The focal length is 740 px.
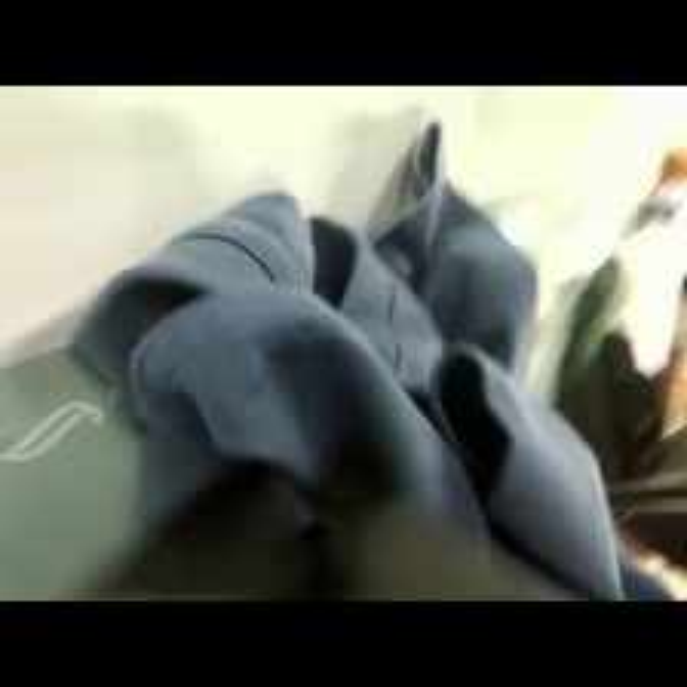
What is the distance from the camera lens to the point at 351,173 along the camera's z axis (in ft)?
0.861

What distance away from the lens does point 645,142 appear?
2.666 ft

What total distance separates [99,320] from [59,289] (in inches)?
0.44

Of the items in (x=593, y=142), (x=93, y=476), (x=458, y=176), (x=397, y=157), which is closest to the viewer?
(x=93, y=476)

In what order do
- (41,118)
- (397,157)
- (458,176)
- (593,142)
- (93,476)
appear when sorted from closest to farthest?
(41,118)
(93,476)
(397,157)
(458,176)
(593,142)

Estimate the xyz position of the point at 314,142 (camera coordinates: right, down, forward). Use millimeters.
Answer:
(-2, -69, 237)

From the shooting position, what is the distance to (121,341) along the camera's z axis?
17.1 centimetres

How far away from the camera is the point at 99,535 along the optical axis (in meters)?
0.191

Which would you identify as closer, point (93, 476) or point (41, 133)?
point (41, 133)

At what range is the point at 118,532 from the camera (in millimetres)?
197

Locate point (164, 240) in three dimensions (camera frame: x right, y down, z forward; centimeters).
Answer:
(-4.0, -2.9, 18.8)

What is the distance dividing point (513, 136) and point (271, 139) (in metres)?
0.236

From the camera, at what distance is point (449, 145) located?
33.3 cm

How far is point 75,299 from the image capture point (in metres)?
0.167

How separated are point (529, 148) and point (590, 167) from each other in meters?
0.192

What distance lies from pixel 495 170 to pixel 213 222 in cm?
24.8

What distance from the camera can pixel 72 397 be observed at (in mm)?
173

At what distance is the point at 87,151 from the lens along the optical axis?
160 millimetres

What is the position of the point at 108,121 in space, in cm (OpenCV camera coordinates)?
(-4.7, -5.2, 16.3)

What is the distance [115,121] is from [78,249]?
0.098 ft

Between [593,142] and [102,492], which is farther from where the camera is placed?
[593,142]

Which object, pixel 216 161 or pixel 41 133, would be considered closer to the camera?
pixel 41 133

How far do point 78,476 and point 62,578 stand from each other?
26mm
